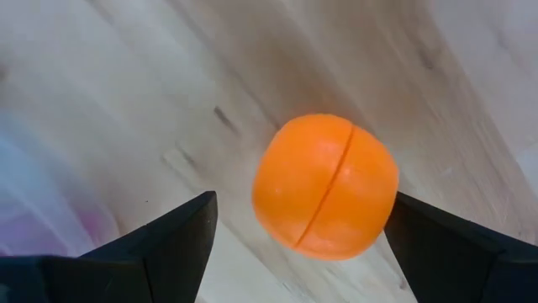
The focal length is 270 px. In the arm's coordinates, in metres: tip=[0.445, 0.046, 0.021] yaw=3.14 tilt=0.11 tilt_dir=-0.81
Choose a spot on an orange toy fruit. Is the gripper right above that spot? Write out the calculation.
Orange toy fruit: at (326, 187)
Where the gripper would land: (296, 202)
Error right in the image ≈ 0.009 m
Error up in the image ≈ 0.015 m
Image right, in the arm's axes = (cos(yaw), sin(yaw)) = (cos(3.14), sin(3.14)) = (-1.000, 0.002)
Image up, in the arm's axes = (-sin(yaw), cos(yaw)) = (-0.002, -1.000)
Move = error right · image right + error up · image up = 0.009 · (-1.000, 0.002) + 0.015 · (-0.002, -1.000) = (-0.009, -0.015) m
Goal = tip + move = (0.445, 0.046) + (-0.009, -0.015) = (0.436, 0.031) m
Distance to move = √((-0.009)² + (-0.015)²) = 0.017 m
Lined up (within 0.02 m)? 0.017 < 0.02, so yes
